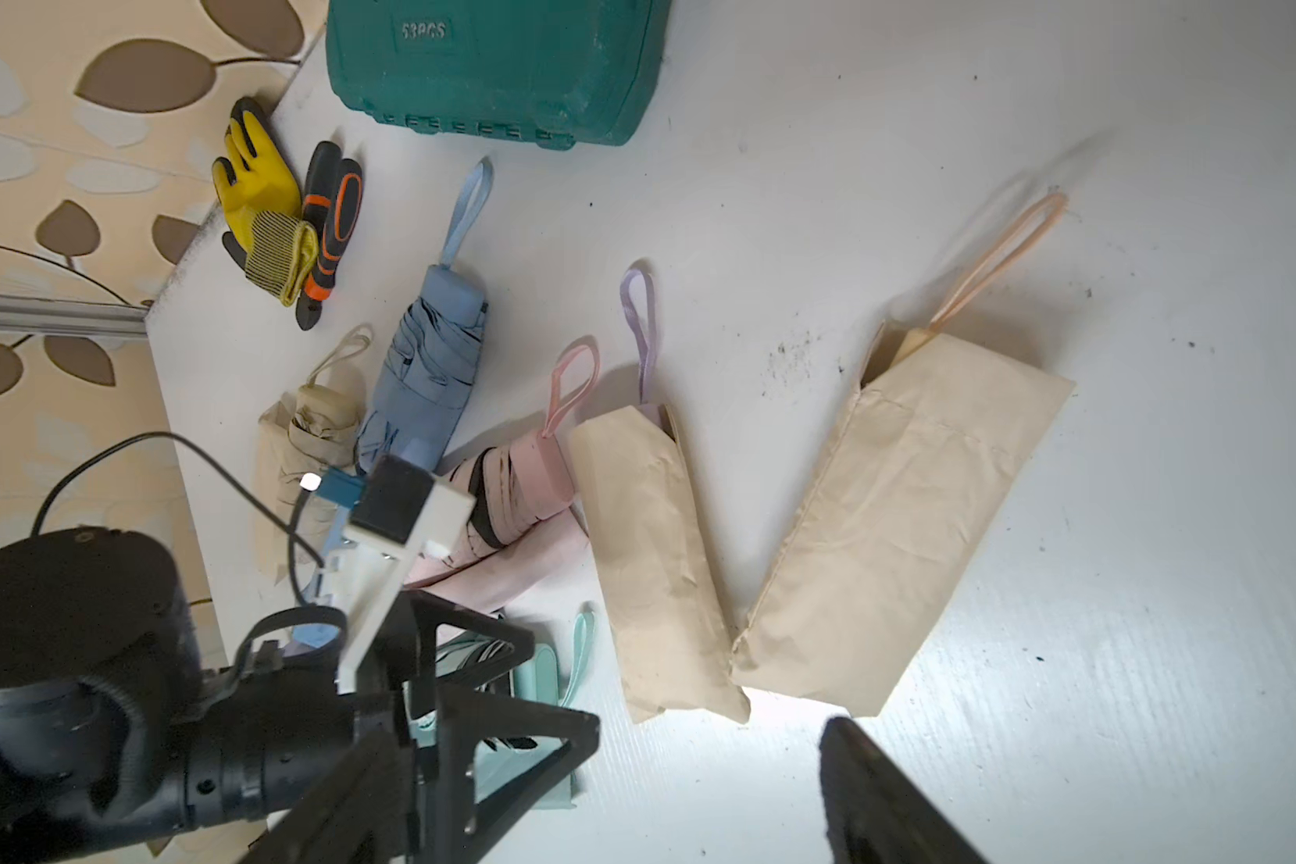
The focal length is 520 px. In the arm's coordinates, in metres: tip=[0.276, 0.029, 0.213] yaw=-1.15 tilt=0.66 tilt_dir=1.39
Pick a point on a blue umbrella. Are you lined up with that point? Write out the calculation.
Blue umbrella: at (426, 379)
Going straight down, the gripper lands at: (801, 547)
Gap right in the picture ~ -0.261 m
Gap up in the picture ~ 0.073 m
Picture right, in the arm's axes = (cos(yaw), sin(yaw)) = (cos(-1.15), sin(-1.15)) = (0.408, -0.913)
Picture up, in the arm's axes = (-sin(yaw), cos(yaw)) = (0.913, 0.408)
Move = gap right * picture right + gap up * picture up = -0.261 * (0.408, -0.913) + 0.073 * (0.913, 0.408) = (-0.040, 0.268) m
Target = tip + move = (0.276, 0.029) + (-0.040, 0.268) = (0.236, 0.297) m
Distance to move = sqrt((-0.040)**2 + 0.268**2) = 0.271 m
Lined up (within 0.02 m)? 0.271 >= 0.02, so no
